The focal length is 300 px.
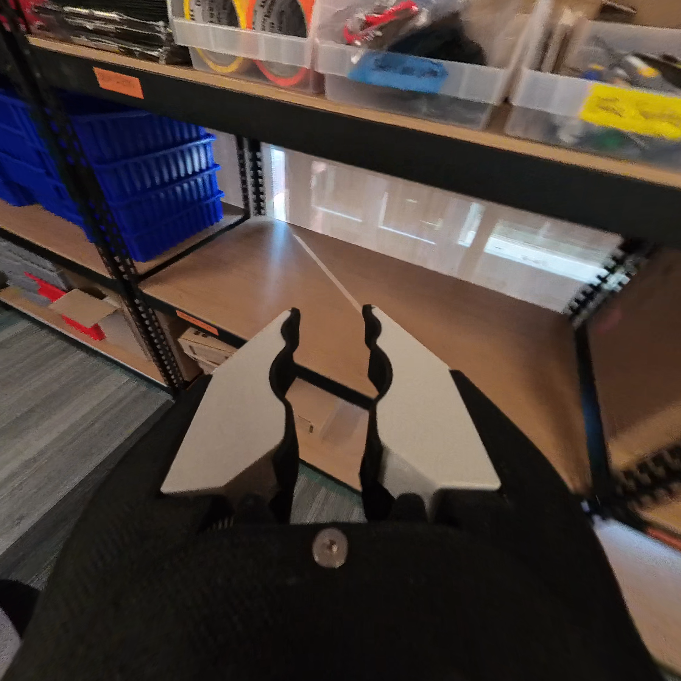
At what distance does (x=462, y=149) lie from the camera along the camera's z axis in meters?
0.336

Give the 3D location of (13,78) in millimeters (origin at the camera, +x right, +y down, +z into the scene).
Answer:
(-605, -484, 545)

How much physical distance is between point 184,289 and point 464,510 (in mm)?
971

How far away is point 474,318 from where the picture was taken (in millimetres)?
931

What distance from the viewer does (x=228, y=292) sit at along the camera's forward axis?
2.937 feet

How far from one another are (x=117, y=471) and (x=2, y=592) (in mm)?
973

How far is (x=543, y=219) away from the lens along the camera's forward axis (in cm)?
86.1

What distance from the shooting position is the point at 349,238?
3.795 ft

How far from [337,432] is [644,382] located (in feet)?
2.961

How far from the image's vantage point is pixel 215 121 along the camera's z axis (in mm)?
440

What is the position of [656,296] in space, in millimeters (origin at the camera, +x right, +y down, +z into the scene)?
(695, -98, 683)

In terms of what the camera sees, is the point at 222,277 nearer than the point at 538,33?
No

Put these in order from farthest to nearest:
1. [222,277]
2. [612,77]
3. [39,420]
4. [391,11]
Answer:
[39,420] > [222,277] > [612,77] > [391,11]

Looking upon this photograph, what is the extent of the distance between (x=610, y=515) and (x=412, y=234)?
0.872 metres

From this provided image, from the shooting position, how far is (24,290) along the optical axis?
142.0 cm

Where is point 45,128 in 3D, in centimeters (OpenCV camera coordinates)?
(-59.3, -42.8, 59.5)

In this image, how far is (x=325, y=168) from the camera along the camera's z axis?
103.7 centimetres

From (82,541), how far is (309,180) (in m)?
1.207

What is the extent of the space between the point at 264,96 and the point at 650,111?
0.404 m

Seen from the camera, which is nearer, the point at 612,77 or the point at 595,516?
the point at 612,77

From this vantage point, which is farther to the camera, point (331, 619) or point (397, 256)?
point (397, 256)

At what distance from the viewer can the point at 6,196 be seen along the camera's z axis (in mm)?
1043

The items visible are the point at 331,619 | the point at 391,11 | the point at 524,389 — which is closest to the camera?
the point at 331,619
